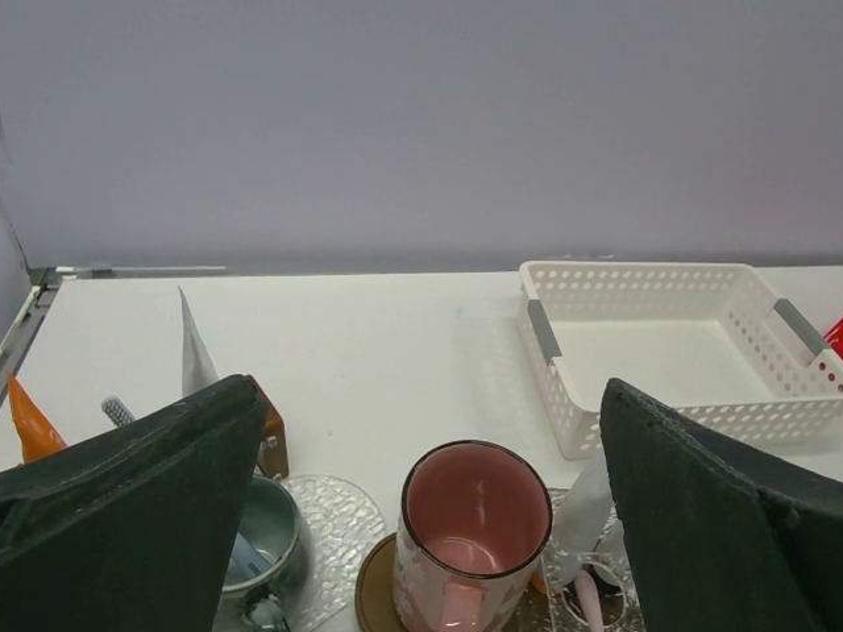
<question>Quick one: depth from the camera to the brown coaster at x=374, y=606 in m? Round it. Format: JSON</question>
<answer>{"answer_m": 0.39}</answer>
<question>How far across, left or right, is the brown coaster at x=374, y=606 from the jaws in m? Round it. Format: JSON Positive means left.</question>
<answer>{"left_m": 0.04}</answer>
